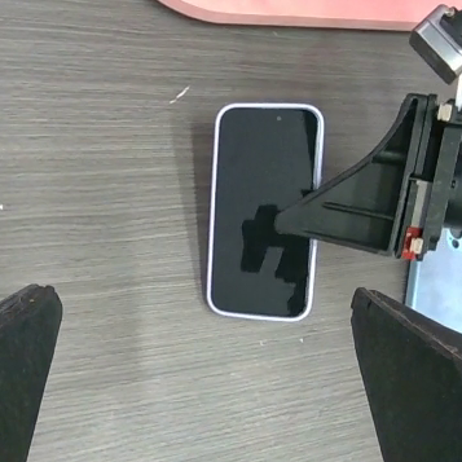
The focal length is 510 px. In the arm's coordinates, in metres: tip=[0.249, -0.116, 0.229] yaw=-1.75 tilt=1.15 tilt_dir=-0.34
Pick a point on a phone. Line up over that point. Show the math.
Phone: at (268, 144)
Going straight down, the gripper lands at: (103, 337)
Gap right in the image: about 0.103 m
Gap up in the image: about 0.134 m
Image right, in the arm's axes = (cos(yaw), sin(yaw)) = (cos(-1.75), sin(-1.75)) = (-0.178, -0.984)
Image up, in the arm's axes = (-sin(yaw), cos(yaw)) = (0.984, -0.178)
Move = gap right * image right + gap up * image up = 0.103 * (-0.178, -0.984) + 0.134 * (0.984, -0.178) = (0.114, -0.125) m
Target = tip + move = (0.249, -0.116) + (0.114, -0.125) = (0.363, -0.241) m
Length of the move = sqrt(0.114^2 + (-0.125)^2) = 0.169 m
Lined up before the move (within 0.02 m)? 0.169 >= 0.02, so no
